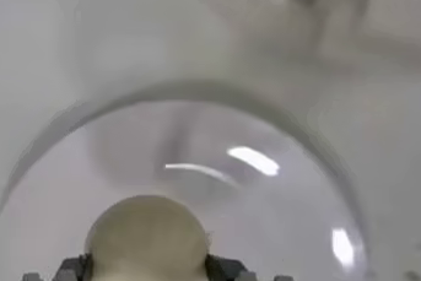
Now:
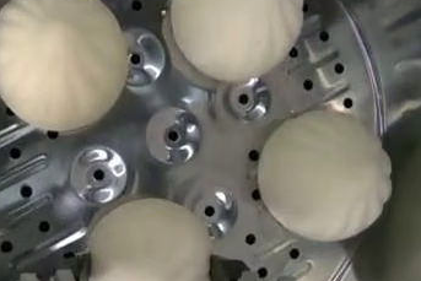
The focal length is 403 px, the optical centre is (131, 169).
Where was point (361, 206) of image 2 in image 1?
out of view
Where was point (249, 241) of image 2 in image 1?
out of view
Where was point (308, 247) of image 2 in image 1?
out of view
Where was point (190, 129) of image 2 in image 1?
out of view
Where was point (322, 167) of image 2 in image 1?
out of view
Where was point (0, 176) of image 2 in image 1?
out of view
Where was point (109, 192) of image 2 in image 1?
out of view
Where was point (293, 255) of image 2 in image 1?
out of view
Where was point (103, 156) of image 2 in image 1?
out of view
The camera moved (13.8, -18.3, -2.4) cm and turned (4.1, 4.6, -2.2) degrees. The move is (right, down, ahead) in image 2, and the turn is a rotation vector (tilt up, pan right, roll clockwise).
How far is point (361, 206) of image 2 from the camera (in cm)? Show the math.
Same point in image 1: out of view, so can't triangulate
Depth ≈ 21.8 cm
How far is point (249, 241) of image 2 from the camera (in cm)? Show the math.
Same point in image 1: out of view, so can't triangulate
Depth ≈ 25.6 cm
